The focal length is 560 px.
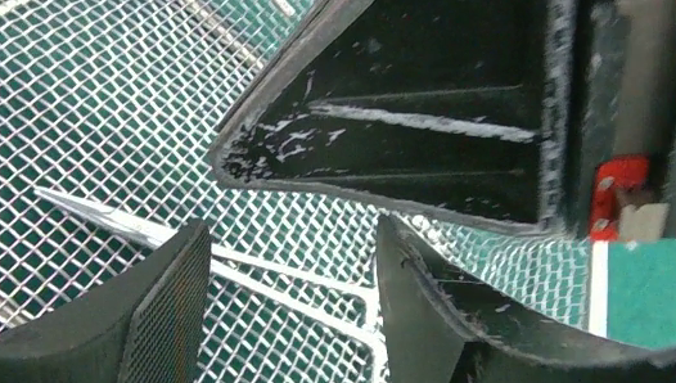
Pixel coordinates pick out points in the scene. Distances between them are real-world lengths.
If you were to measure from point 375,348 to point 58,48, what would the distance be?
16.5 centimetres

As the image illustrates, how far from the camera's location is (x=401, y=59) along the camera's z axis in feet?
0.344

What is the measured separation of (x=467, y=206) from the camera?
121 mm

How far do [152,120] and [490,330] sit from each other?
0.162m

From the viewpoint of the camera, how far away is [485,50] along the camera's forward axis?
3.89 inches

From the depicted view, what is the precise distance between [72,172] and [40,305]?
0.045 m

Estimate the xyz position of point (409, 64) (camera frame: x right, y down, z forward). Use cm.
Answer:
(1.3, -2.4, 10.6)

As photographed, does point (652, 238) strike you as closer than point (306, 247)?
Yes

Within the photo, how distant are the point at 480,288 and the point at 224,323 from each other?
11.4cm

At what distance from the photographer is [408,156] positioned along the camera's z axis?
119 millimetres

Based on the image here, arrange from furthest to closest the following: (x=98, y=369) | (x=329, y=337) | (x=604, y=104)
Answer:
(x=329, y=337), (x=604, y=104), (x=98, y=369)

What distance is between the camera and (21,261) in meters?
0.154

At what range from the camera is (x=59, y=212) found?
168 millimetres

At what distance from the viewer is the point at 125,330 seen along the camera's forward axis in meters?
0.073

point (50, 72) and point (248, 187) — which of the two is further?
point (50, 72)

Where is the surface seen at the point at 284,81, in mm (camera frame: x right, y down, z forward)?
(-11, -23, 113)

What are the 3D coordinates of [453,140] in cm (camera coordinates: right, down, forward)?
(2.3, -1.0, 11.4)

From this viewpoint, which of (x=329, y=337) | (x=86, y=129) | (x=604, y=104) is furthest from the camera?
(x=329, y=337)

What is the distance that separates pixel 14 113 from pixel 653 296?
1.316 feet

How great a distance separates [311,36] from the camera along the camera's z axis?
0.348 feet

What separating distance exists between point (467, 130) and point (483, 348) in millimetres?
53

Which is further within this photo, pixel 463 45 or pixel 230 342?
pixel 230 342

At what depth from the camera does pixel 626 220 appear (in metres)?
0.104
